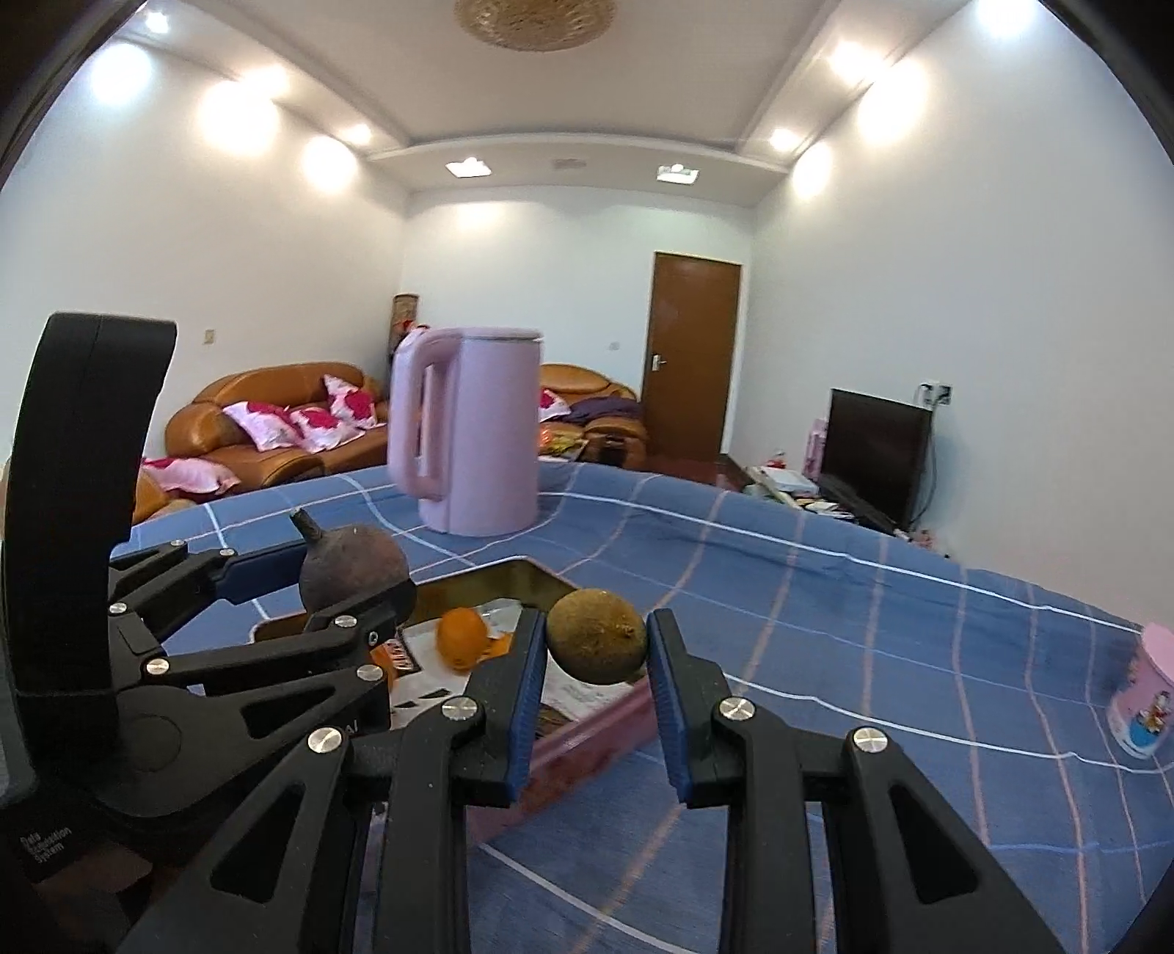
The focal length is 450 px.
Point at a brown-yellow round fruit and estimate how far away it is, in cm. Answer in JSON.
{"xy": [596, 635], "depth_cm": 10.8}
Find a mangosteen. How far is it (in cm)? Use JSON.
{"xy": [353, 566], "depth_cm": 15.2}
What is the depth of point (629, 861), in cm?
14.6
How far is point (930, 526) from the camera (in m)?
1.33
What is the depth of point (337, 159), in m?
2.43
